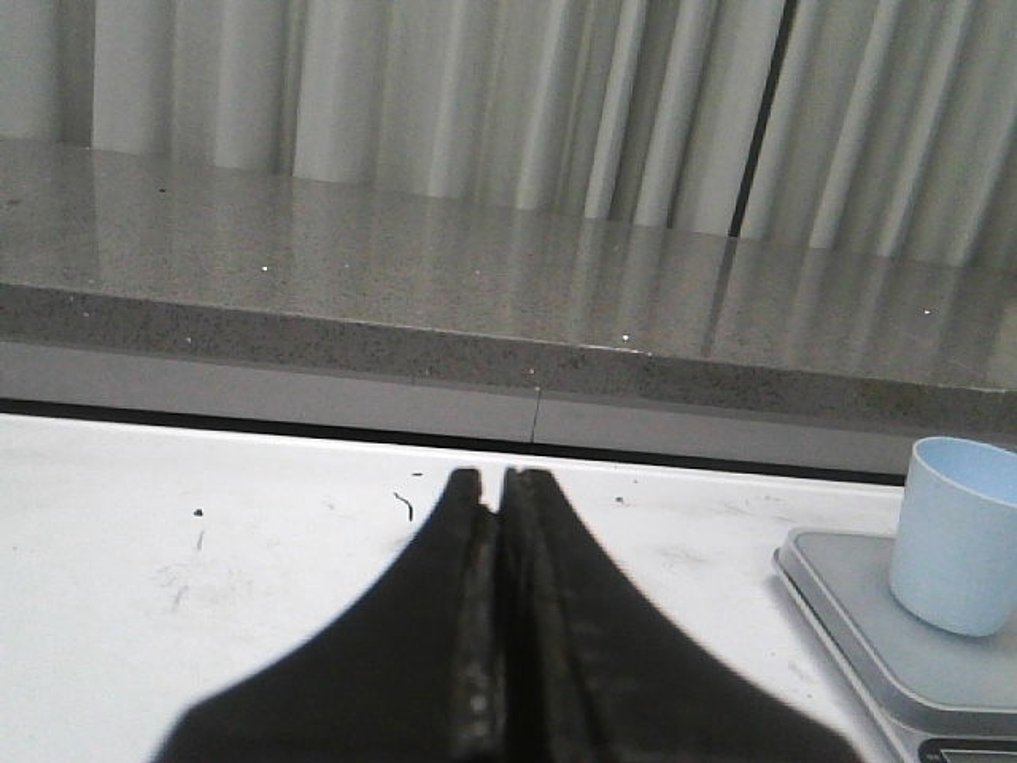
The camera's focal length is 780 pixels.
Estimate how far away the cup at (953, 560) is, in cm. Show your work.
True size ≈ 10.2 cm
Opposite edges: (953, 437), (953, 631)
Apparent size = 631 - 437 = 194 px
Depth = focal length × true size / apparent size = 780 × 10.2 / 194 = 41.0 cm
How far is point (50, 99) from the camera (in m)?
1.036
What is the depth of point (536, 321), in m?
0.619
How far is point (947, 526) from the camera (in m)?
0.385
